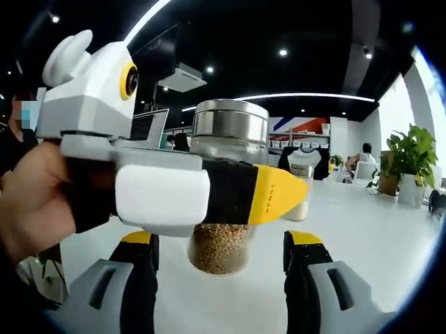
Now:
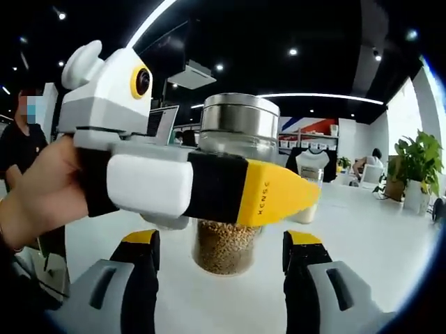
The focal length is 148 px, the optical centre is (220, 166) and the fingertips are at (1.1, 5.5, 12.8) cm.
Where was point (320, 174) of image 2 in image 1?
[310, 171]
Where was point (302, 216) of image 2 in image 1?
[295, 213]
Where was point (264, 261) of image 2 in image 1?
[259, 259]
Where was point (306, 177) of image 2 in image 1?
[299, 175]
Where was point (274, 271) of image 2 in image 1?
[270, 270]
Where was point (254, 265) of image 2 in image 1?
[249, 264]
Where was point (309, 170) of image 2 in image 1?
[299, 168]
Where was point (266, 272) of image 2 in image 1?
[262, 270]
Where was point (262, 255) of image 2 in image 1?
[257, 253]
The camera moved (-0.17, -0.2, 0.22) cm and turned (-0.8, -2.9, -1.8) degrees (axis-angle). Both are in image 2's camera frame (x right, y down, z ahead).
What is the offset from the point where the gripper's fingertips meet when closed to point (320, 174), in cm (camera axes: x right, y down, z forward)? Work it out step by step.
Same point in image 1: (310, 171)
Lens distortion: too large to triangulate
Estimated depth ~ 25.2 cm
Right of the camera ~ 20.4 cm
Down from the camera ~ 1.6 cm
From the fingertips = (right, down, depth) - fingertips = (20.4, 1.6, 25.2) - (1.1, 5.5, 12.8) = (19.3, -3.9, 12.4) cm
Between the fingers? no
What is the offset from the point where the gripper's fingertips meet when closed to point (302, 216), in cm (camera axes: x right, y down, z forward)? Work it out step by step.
Same point in image 1: (295, 213)
Lens distortion: too large to triangulate
Estimated depth ~ 26.5 cm
Right of the camera ~ 17.4 cm
Down from the camera ~ 10.5 cm
From the fingertips = (right, down, depth) - fingertips = (17.4, 10.5, 26.5) - (1.1, 5.5, 12.8) = (16.3, 5.0, 13.7) cm
Between the fingers? no
